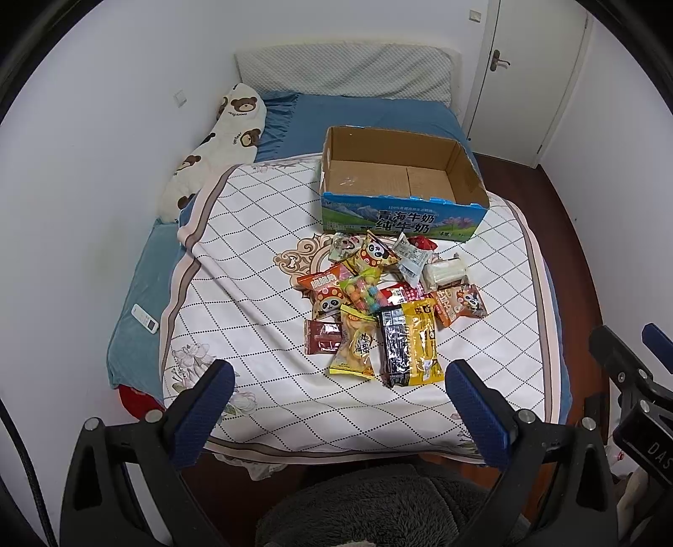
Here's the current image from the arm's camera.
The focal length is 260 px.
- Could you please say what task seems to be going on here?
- It looks like the snack packets on the bed are to be put into the open cardboard box, or have just been taken out of it.
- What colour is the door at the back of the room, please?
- The door is white.
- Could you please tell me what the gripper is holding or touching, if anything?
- Nothing at the moment
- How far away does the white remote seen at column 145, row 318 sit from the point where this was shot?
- 72.2 cm
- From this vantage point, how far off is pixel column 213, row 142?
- 106.6 cm
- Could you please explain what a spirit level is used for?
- A spirit level is used to check whether a surface is perfectly horizontal or vertical.
